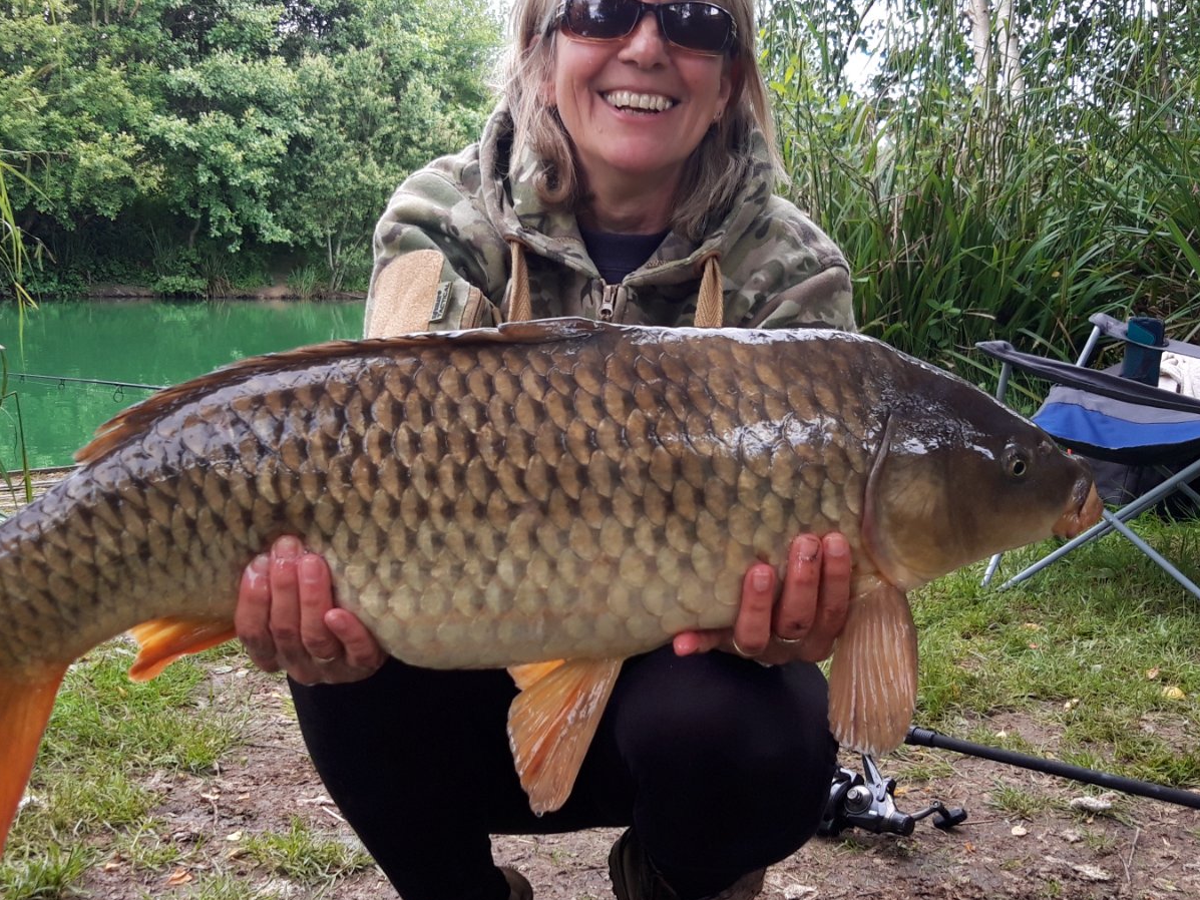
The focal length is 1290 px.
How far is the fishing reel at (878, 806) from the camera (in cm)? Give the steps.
Endpoints: (823, 812), (967, 811)
Actual span: about 21.5 cm
Span in the image = sqrt((967 - 823)^2 + (812 - 811)^2) = 144 px
Depth = focal length * actual span / span in the image = 1290 * 21.5 / 144 = 192.6 cm
